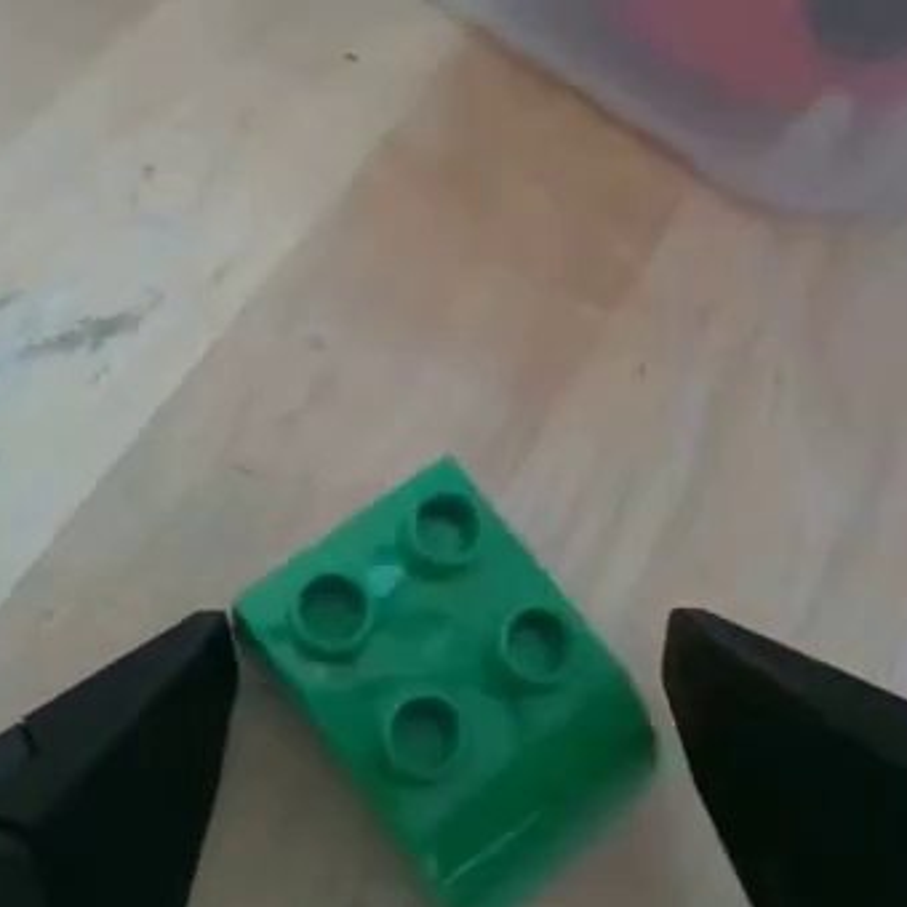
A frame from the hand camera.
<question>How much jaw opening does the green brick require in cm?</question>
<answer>3.0</answer>
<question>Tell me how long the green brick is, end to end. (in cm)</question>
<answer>4.5</answer>
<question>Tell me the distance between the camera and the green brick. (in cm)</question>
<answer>9.1</answer>
